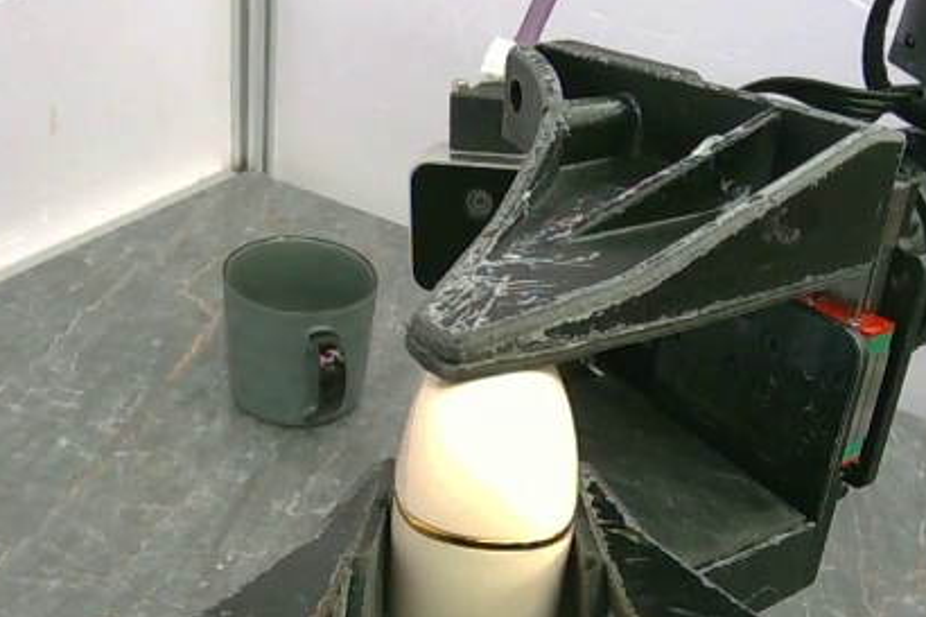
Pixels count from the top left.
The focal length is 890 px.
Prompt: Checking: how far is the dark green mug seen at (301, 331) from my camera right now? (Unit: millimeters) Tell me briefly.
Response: The camera is separated from the dark green mug seen at (301, 331) by 488 mm.

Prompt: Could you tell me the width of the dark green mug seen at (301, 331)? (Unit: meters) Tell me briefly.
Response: The real width of the dark green mug seen at (301, 331) is roughly 0.083 m.

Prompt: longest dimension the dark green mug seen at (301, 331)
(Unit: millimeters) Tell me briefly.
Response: The estimated length of the dark green mug seen at (301, 331) is 119 mm.

